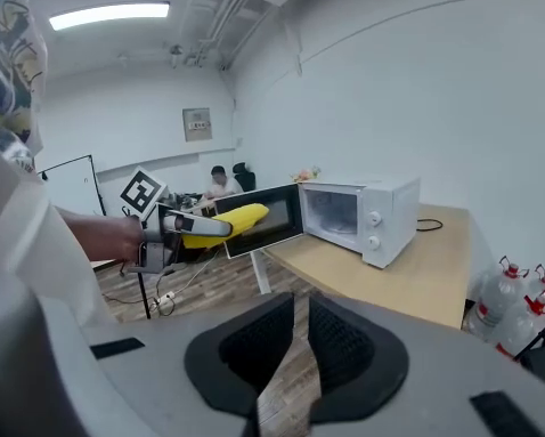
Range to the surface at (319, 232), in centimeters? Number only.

72.0

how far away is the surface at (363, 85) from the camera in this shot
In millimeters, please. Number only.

968

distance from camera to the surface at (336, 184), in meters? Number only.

0.557

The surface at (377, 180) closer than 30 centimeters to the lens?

No.

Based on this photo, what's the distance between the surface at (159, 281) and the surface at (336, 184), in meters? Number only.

2.156

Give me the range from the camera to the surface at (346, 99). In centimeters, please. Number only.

112.7

